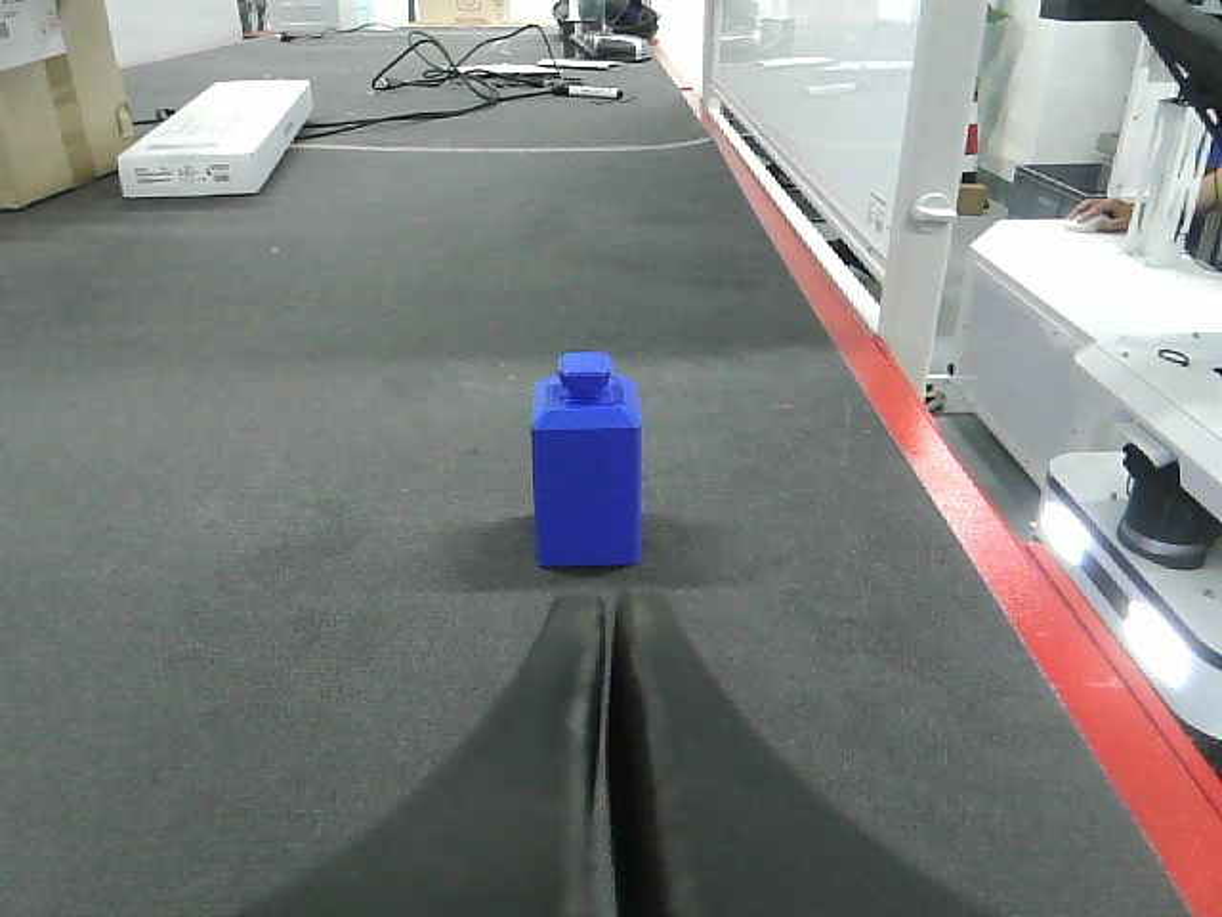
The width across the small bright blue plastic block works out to 45 mm.
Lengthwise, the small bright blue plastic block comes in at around 91 mm.
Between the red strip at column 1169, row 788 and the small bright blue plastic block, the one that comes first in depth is the red strip.
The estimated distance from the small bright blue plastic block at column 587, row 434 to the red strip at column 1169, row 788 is 233 mm.
